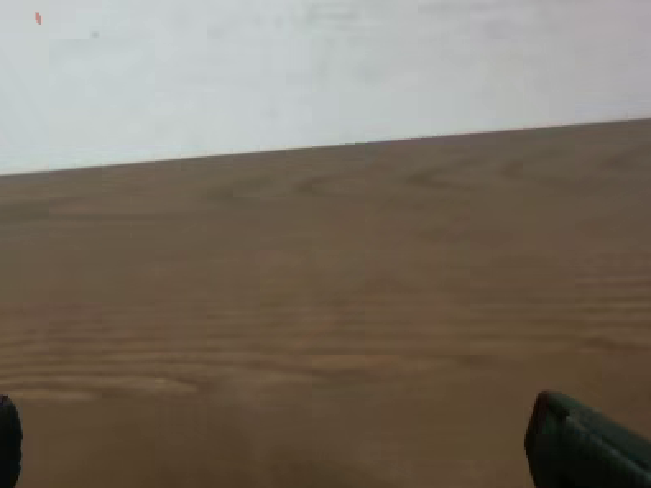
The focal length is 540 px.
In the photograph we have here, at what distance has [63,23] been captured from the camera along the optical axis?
505 mm

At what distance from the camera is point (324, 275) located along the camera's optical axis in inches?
16.07

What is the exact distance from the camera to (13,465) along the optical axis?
0.294ft

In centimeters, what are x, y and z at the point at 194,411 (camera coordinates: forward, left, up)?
(30.3, 7.6, -9.7)

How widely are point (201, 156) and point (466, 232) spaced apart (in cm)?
30.9

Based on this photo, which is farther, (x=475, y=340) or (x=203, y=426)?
(x=475, y=340)

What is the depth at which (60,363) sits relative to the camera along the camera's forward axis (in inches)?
13.16

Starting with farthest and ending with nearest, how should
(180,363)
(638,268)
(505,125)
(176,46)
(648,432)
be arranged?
(505,125) → (176,46) → (638,268) → (180,363) → (648,432)

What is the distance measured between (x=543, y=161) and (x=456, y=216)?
0.481 ft

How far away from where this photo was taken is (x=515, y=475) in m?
0.271

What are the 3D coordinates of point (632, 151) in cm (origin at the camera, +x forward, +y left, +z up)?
(57.4, -30.8, 9.4)

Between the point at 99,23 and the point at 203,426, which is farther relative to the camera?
the point at 99,23

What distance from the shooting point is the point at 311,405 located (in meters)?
0.307

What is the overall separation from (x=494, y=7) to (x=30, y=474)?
0.559m

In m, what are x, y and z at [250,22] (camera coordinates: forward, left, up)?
(0.526, 0.076, 0.224)

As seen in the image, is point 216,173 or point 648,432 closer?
point 648,432

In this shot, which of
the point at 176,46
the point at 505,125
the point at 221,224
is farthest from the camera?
the point at 505,125

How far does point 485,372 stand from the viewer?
32.7 cm

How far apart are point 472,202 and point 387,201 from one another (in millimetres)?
75

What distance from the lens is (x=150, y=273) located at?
1.360 ft

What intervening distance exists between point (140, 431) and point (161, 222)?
23.2 centimetres

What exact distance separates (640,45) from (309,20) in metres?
0.348

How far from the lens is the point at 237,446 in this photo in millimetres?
284
